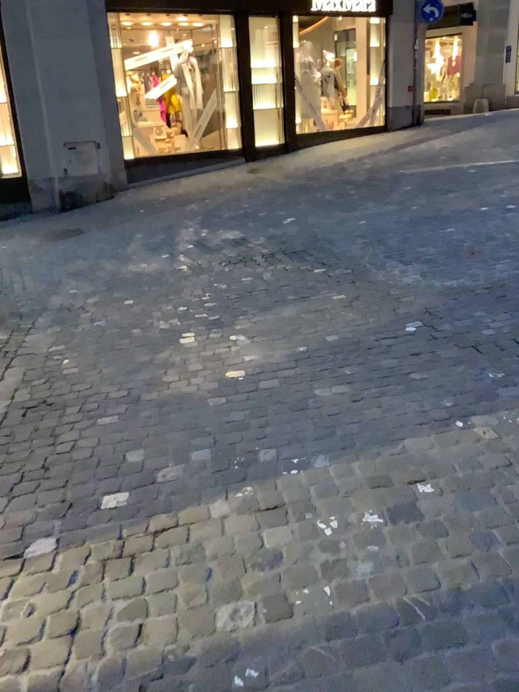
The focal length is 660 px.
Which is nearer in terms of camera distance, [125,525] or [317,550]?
[317,550]

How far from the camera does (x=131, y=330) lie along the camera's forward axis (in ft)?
14.5

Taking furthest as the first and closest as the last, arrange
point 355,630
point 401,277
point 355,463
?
point 401,277 > point 355,463 > point 355,630

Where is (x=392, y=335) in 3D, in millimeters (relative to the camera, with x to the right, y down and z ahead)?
(743, -55, 3694)

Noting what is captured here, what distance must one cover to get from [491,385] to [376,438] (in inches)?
26.3

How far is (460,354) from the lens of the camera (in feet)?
10.8

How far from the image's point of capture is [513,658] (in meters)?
1.55

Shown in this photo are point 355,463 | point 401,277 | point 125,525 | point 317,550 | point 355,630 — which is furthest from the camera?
point 401,277

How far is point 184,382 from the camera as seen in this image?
3.44 metres

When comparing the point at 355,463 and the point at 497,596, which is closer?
the point at 497,596

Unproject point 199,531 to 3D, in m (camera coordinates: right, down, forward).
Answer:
(-0.19, 0.61, 2.19)

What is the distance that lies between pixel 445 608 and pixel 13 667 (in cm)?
111

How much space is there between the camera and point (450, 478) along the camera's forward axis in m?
2.28

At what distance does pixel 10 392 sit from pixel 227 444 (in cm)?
152

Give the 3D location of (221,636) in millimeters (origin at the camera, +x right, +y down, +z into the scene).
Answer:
(-97, 750, 1741)

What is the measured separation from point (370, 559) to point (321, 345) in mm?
1859

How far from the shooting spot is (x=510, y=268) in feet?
15.1

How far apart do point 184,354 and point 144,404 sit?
65 centimetres

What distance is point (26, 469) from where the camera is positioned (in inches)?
109

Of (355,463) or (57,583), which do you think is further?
(355,463)

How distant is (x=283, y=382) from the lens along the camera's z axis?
328 centimetres

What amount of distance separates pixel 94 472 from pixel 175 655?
3.59ft

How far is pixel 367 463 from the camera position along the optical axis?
8.07 feet
